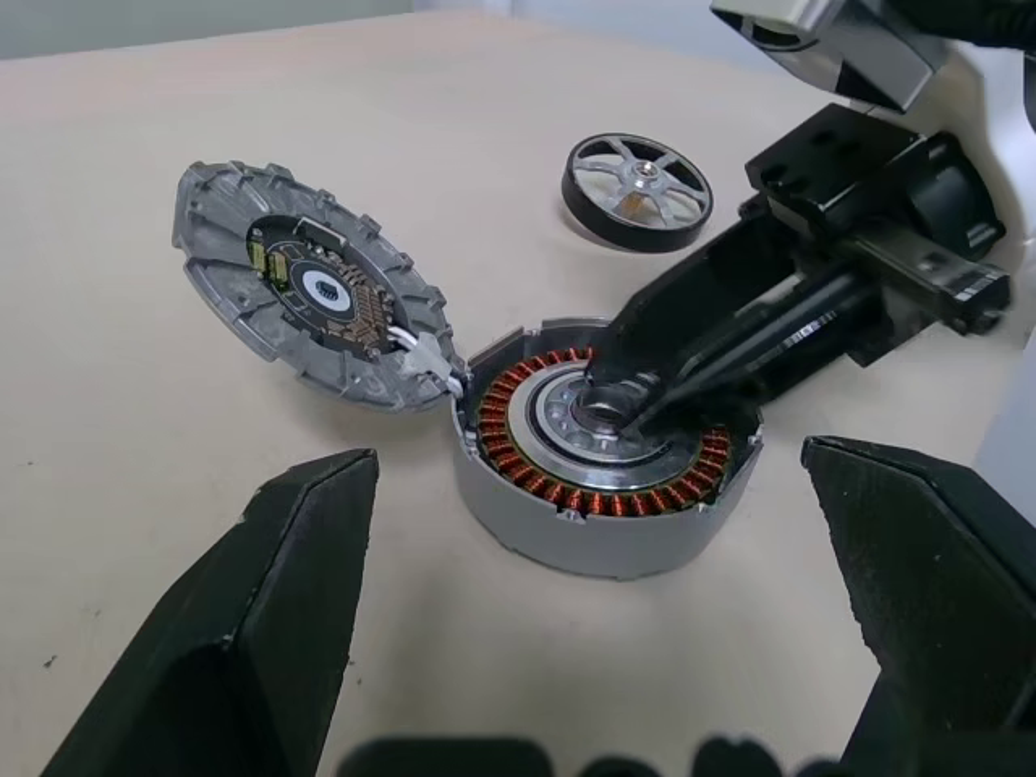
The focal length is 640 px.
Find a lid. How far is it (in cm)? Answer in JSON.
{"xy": [300, 274], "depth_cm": 17.7}
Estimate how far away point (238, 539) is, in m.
0.07
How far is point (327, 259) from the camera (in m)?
0.19
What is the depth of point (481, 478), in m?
0.17
